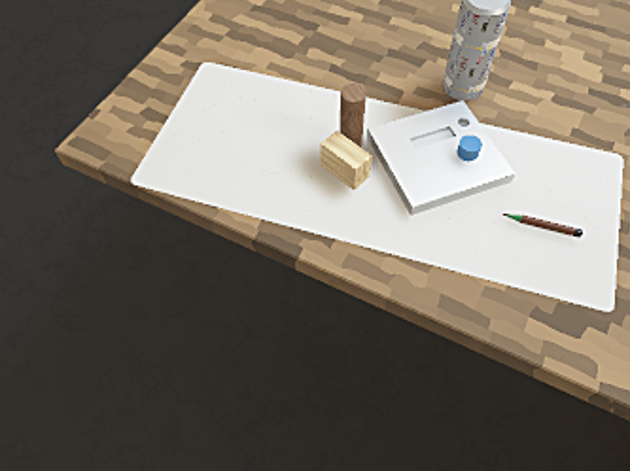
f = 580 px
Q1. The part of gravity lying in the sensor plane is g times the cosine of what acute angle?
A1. ~58 deg.

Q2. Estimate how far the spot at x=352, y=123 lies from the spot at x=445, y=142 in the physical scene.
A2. ~4.6 inches.

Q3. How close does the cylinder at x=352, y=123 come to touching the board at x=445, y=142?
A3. ~0.3 inches.

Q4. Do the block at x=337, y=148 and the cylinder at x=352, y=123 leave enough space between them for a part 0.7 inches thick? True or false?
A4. False.

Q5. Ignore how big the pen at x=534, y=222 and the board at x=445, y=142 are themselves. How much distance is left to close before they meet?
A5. ~1.5 inches.

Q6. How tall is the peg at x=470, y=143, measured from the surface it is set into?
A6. ~0.7 inches.

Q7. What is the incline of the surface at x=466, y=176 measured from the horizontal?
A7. ~1 deg.

